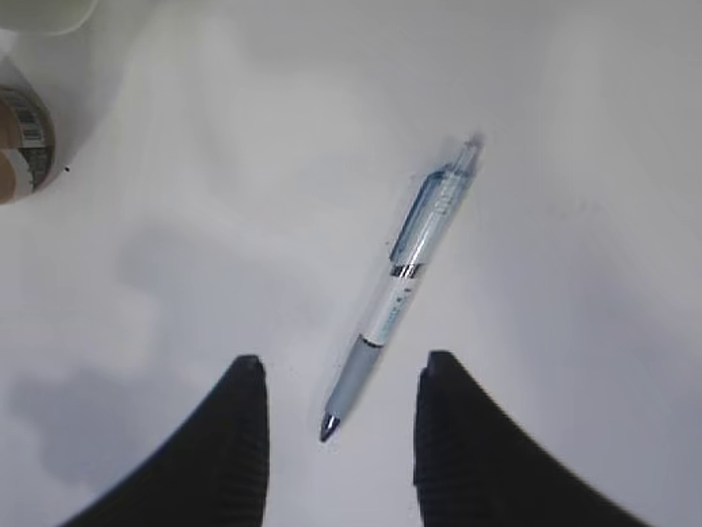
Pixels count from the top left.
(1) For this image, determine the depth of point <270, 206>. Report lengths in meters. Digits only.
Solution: 0.301
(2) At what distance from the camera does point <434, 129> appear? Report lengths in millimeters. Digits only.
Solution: 273
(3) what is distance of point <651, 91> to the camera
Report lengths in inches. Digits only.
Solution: 9.8
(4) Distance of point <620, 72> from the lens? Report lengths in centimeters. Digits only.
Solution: 24.9
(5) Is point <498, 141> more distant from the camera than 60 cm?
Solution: No.
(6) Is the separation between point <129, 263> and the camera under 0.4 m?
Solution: Yes.
